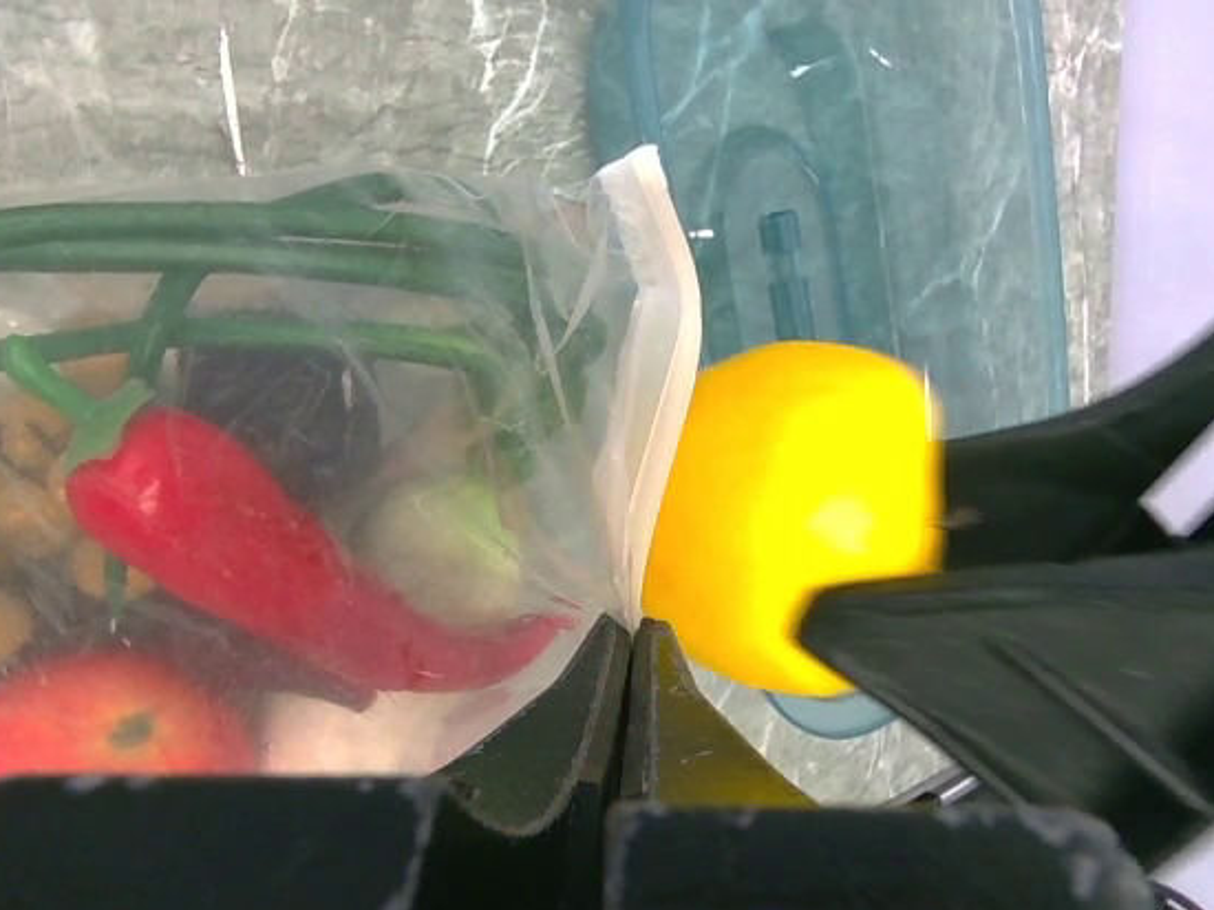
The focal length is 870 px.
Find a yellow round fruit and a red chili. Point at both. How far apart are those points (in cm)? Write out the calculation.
Yellow round fruit: at (802, 491), depth ≈ 16.0 cm
Red chili: at (164, 487), depth ≈ 26.9 cm
Offset across the image ≈ 18.4 cm
Depth offset = 26.9 - 16.0 = 10.9 cm
Total distance = sqrt(offset across the image^2 + depth offset^2) = sqrt(18.4^2 + 10.9^2) = 21.4 cm
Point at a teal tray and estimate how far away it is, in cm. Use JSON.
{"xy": [857, 149], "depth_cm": 45.4}
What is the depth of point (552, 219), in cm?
35.0
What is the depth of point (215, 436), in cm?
27.9
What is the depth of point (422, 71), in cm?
31.1
